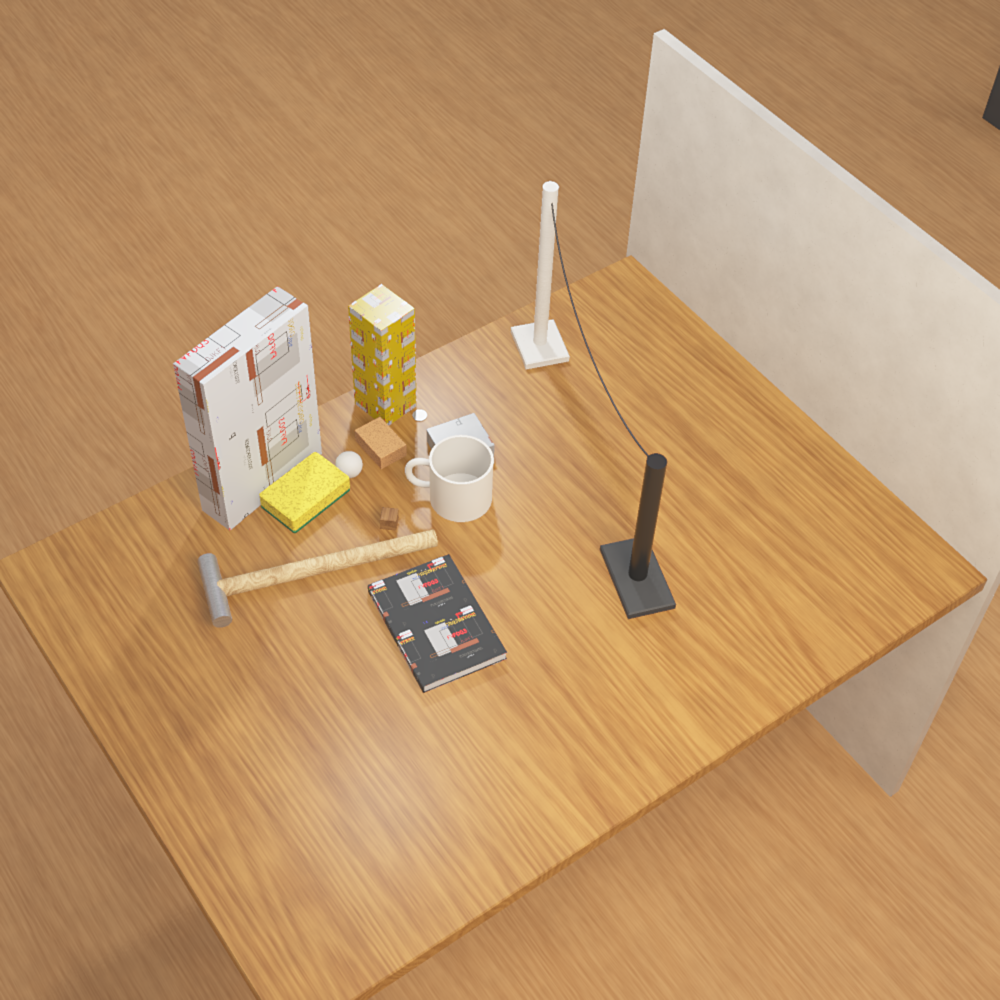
Estimate how far from the lens the block at pixel (389,518) is. Tell me briefly. -> The camera is 7.2 ft from the block at pixel (389,518).
Need depth of the hammer at pixel (298,570) from the camera. Tell me briefly. -> It's 7.0 ft away.
Give an estimate of the distance between the ball at pixel (349,463) and the block at pixel (389,518). Tell me briefly. -> Around 0.4 ft, point to point.
From this vantage point, how far off is the surface at (392,542)? Tell me briefly. -> 7.1 ft.
Checking: how far is the surface at (379,440) from my camera right now? Tell me briefly. -> About 7.5 ft.
How far off is the ball at pixel (349,463) from whoever took this picture? Tell me briefly. -> It's about 7.3 ft away.
how far away is the box at pixel (383,354) from the camera in this shot
Tell me briefly. -> The box at pixel (383,354) sits about 7.2 ft away.
What's the depth of the surface at (329,360) in this frame? Tell me briefly. -> About 10.8 ft from the camera.
